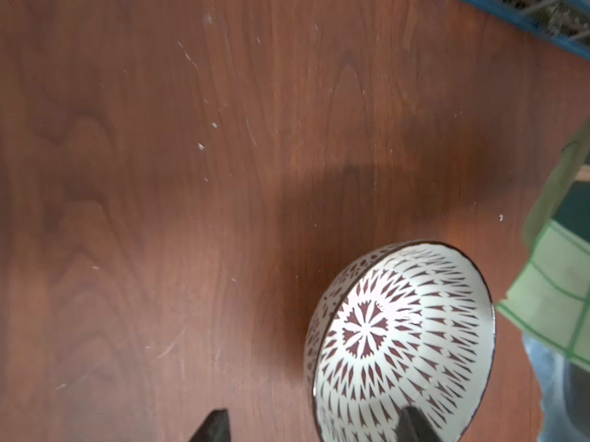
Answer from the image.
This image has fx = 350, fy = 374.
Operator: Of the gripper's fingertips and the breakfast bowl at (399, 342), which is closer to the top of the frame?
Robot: The breakfast bowl at (399, 342).
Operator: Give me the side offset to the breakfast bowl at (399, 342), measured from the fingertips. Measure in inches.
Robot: 2.0 in right.
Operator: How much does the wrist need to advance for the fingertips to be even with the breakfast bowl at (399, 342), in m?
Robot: 0.099 m.
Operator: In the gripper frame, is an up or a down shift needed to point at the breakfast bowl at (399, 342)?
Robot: Down.
